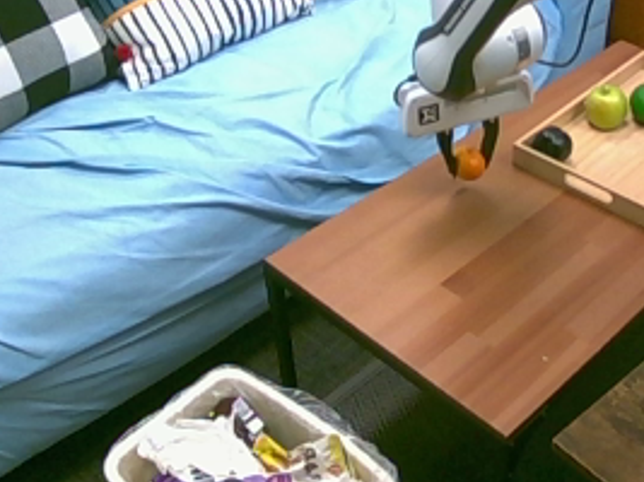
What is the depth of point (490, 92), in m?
1.37
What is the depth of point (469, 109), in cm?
137.4
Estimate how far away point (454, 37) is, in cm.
113.4
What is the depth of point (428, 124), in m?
1.36
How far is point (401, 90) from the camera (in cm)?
133.4
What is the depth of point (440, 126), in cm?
137.3
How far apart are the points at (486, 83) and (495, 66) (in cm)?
2.4
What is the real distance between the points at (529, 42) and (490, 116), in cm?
20.9
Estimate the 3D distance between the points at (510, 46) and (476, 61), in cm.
7.2
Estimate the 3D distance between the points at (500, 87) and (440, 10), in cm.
17.1
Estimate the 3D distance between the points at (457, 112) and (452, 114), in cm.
0.8
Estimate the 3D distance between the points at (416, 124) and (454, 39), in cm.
24.6
